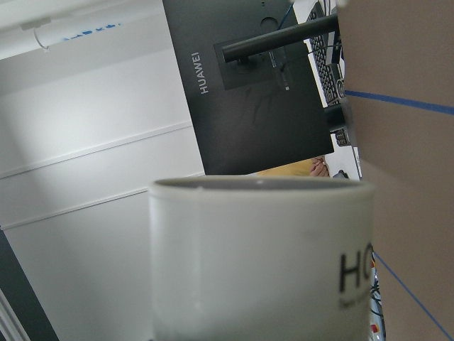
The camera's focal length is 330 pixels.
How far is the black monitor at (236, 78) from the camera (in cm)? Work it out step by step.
Real size ~ 31.0 cm
Edge pixels: (184, 92), (307, 61)
Size in the image = sqrt((307 - 184)**2 + (92 - 61)**2) = 127 px
Depth = focal length * real size / size in the image = 330 * 31.0 / 127 = 80.6 cm
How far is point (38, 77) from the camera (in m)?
2.47
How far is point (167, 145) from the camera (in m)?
2.66
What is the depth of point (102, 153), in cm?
264.6
